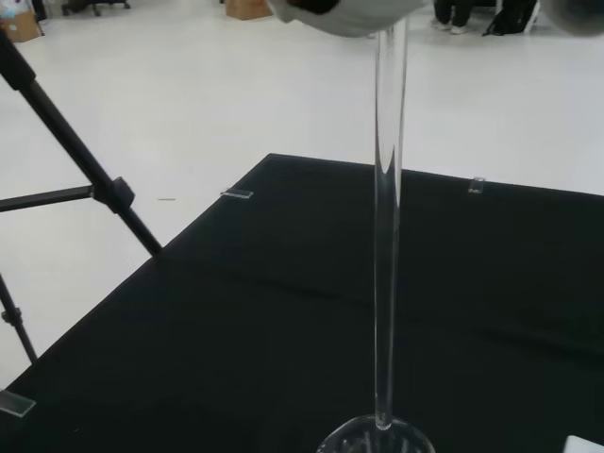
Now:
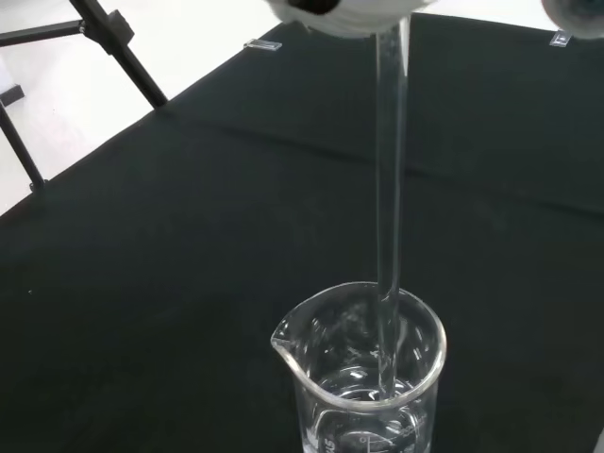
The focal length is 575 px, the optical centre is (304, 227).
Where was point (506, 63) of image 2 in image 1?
[438, 208]
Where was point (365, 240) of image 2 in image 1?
[349, 368]
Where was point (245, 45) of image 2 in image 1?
[222, 194]
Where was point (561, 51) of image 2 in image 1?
[479, 196]
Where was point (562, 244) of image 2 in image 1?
[499, 364]
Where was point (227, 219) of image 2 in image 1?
[233, 356]
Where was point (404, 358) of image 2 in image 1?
out of view
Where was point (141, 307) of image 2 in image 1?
[173, 441]
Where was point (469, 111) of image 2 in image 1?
[415, 251]
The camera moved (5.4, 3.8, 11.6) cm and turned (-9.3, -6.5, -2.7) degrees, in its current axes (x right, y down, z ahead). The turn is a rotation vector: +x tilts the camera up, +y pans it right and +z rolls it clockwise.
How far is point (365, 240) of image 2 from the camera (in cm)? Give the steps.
In image 1: (349, 368)
Lens distortion: small
With the camera's turn undone = (349, 368) rotated by (9.3, 6.5, 2.7) degrees = (409, 277)
Disparity in x = 409 - 365 = 44 px
Pixels from centre = 409 - 304 = 105 px
Depth = (focal length × move right - pixels from centre × move ahead) / disparity = (575 × 5.4 - 105 × 11.6) / 44 = (3105 - 1218) / 44 = 1887 / 44 = 42.9 cm
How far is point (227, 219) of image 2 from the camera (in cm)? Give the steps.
In image 1: (233, 356)
Lens distortion: small
With the camera's turn undone = (233, 356) rotated by (9.3, 6.5, 2.7) degrees = (296, 258)
Disparity in x = 296 - 227 = 69 px
Pixels from centre = 296 - 304 = -8 px
Depth = (focal length × move right - pixels from centre × move ahead) / disparity = (575 × 5.4 - (-8) × 11.6) / 69 = (3105 - (-92.8)) / 69 = 3197.8 / 69 = 46.3 cm
